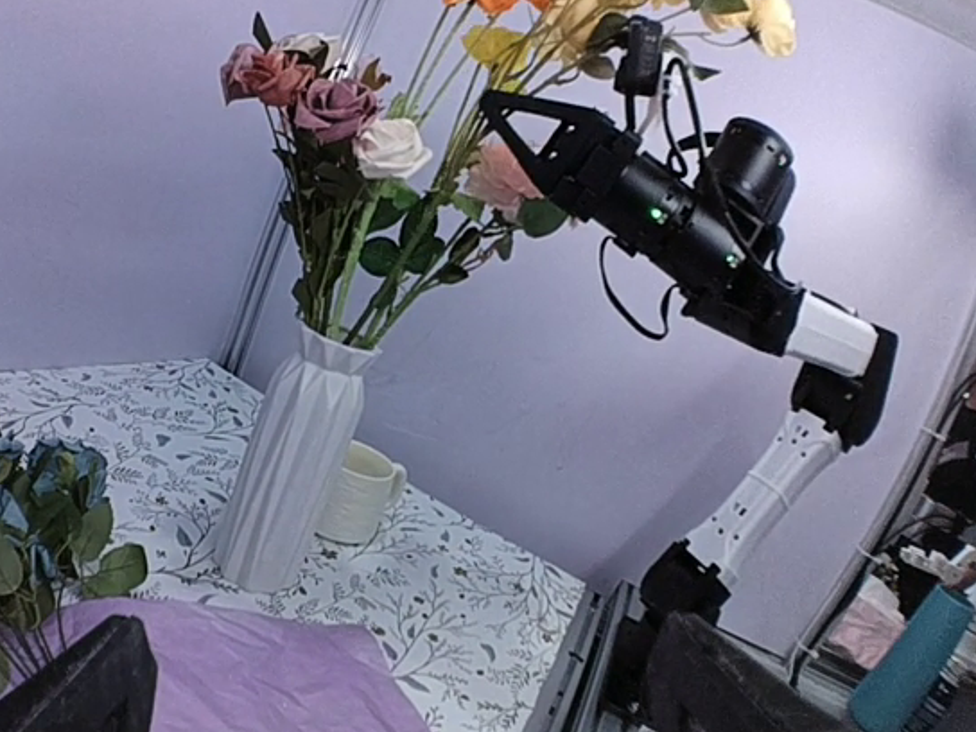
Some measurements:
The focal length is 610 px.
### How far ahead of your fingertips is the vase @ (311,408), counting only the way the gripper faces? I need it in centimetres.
Close to 33.7 centimetres.

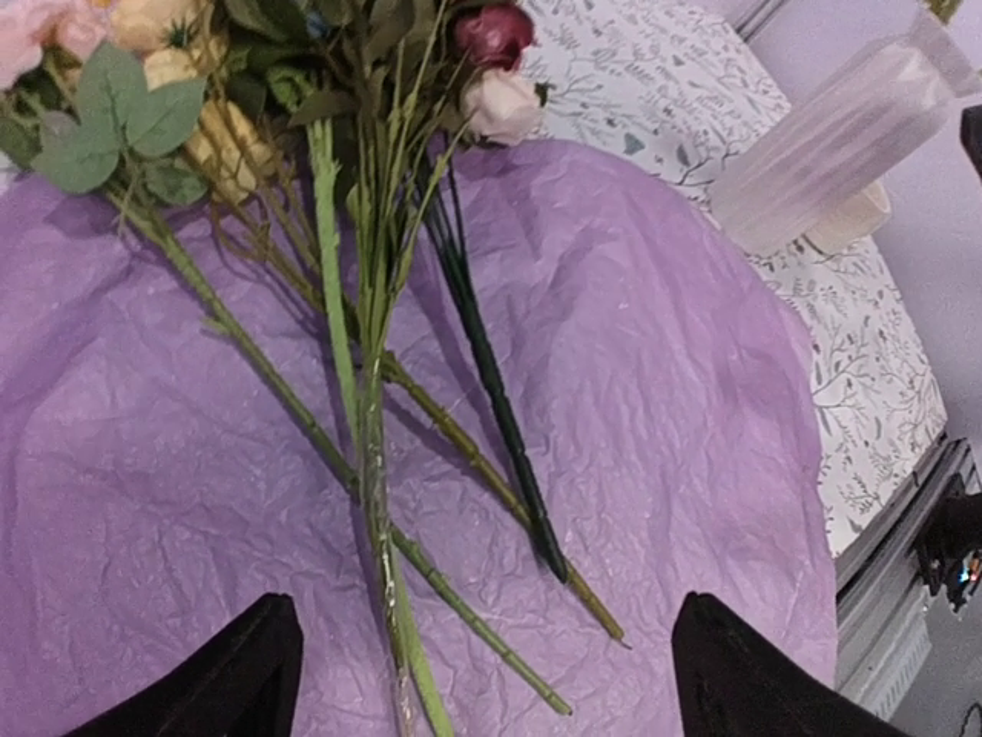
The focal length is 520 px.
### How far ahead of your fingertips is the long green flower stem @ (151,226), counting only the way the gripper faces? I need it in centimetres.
Close to 12.8 centimetres.

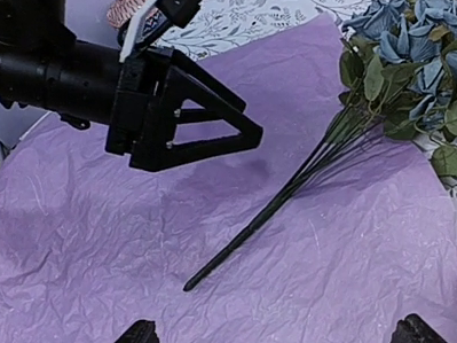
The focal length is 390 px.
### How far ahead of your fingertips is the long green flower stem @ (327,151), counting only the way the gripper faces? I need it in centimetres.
Close to 28.1 centimetres.

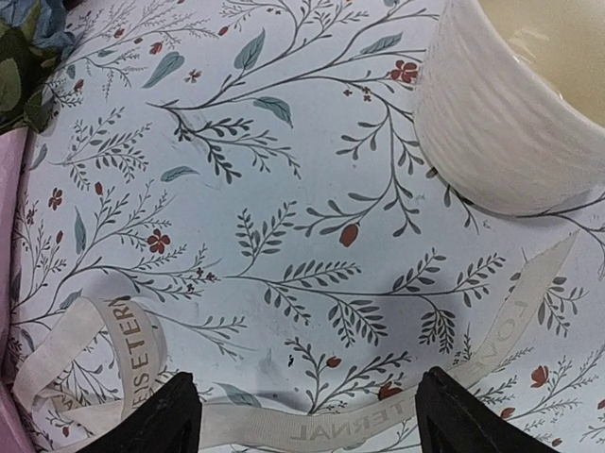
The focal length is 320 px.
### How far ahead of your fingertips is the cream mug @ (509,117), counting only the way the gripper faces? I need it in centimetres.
Close to 2.2 centimetres.

